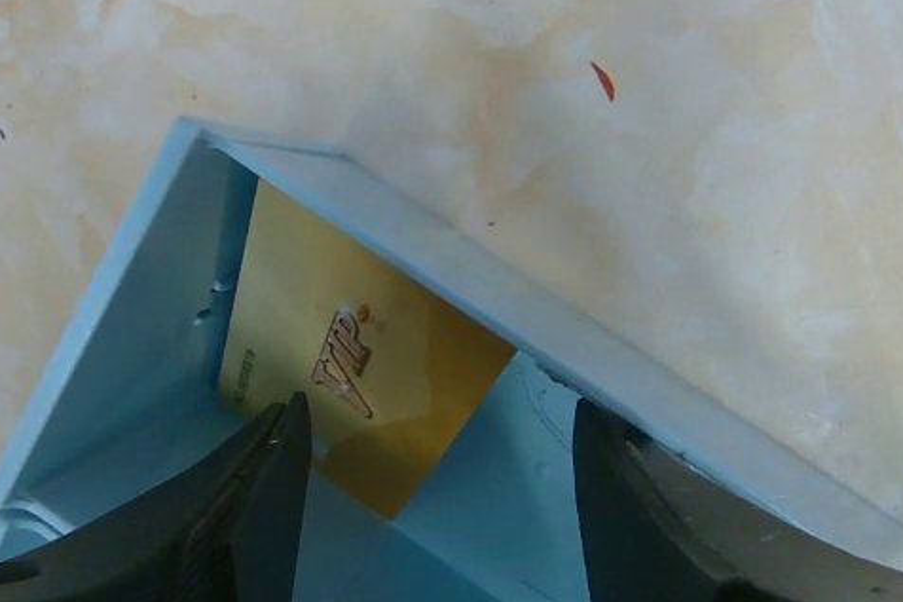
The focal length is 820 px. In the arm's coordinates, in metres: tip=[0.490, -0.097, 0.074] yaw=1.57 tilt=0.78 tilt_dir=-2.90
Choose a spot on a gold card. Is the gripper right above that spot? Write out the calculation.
Gold card: at (361, 361)
Going straight down, the gripper lands at: (450, 407)
Error right in the image ≈ -0.019 m
Error up in the image ≈ 0.008 m
Image right, in the arm's axes = (cos(yaw), sin(yaw)) = (cos(1.57), sin(1.57)) = (0.001, 1.000)
Image up, in the arm's axes = (-sin(yaw), cos(yaw)) = (-1.000, 0.001)
Move = error right × image right + error up × image up = -0.019 × (0.001, 1.000) + 0.008 × (-1.000, 0.001) = (-0.008, -0.019) m
Target = tip + move = (0.490, -0.097) + (-0.008, -0.019) = (0.482, -0.116) m
Distance to move = √((-0.008)² + (-0.019)²) = 0.021 m
Lined up (within 0.02 m)? 0.021 ≥ 0.02, so no
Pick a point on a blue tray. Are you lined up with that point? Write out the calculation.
Blue tray: at (133, 354)
Going straight down, the gripper lands at: (450, 407)
Error right in the image ≈ -0.054 m
Error up in the image ≈ 0.012 m
Image right, in the arm's axes = (cos(yaw), sin(yaw)) = (cos(1.57), sin(1.57)) = (0.001, 1.000)
Image up, in the arm's axes = (-sin(yaw), cos(yaw)) = (-1.000, 0.001)
Move = error right × image right + error up × image up = -0.054 × (0.001, 1.000) + 0.012 × (-1.000, 0.001) = (-0.012, -0.054) m
Target = tip + move = (0.490, -0.097) + (-0.012, -0.054) = (0.478, -0.151) m
Distance to move = √((-0.012)² + (-0.054)²) = 0.055 m
Lined up (within 0.02 m)? 0.055 ≥ 0.02, so no
